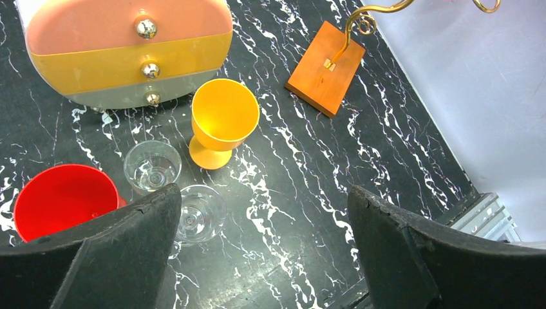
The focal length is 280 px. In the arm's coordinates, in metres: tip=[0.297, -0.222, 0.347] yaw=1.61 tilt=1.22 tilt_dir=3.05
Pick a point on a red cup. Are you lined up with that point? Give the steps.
Red cup: at (69, 196)
Going straight down, the gripper lands at: (196, 229)
Offset right in the picture ≈ -0.153 m
Offset up in the picture ≈ 0.024 m
Picture right, in the arm's axes = (cos(yaw), sin(yaw)) = (cos(1.61), sin(1.61)) = (-0.039, 0.999)
Picture up, in the arm's axes = (-sin(yaw), cos(yaw)) = (-0.999, -0.039)
Move = offset right * picture right + offset up * picture up = -0.153 * (-0.039, 0.999) + 0.024 * (-0.999, -0.039) = (-0.018, -0.154) m
New position = tip + move = (0.297, -0.222) + (-0.018, -0.154) = (0.279, -0.376) m
Distance to move = sqrt((-0.018)^2 + (-0.154)^2) = 0.155 m
Lined up (within 0.02 m)? 0.155 >= 0.02, so no
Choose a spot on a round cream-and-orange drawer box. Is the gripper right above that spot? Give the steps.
Round cream-and-orange drawer box: at (123, 54)
Going straight down, the gripper lands at: (196, 229)
Offset right in the picture ≈ -0.116 m
Offset up in the picture ≈ 0.182 m
Picture right, in the arm's axes = (cos(yaw), sin(yaw)) = (cos(1.61), sin(1.61)) = (-0.039, 0.999)
Picture up, in the arm's axes = (-sin(yaw), cos(yaw)) = (-0.999, -0.039)
Move = offset right * picture right + offset up * picture up = -0.116 * (-0.039, 0.999) + 0.182 * (-0.999, -0.039) = (-0.177, -0.123) m
New position = tip + move = (0.297, -0.222) + (-0.177, -0.123) = (0.120, -0.345) m
Distance to move = sqrt((-0.177)^2 + (-0.123)^2) = 0.216 m
Lined up (within 0.02 m)? 0.216 >= 0.02, so no
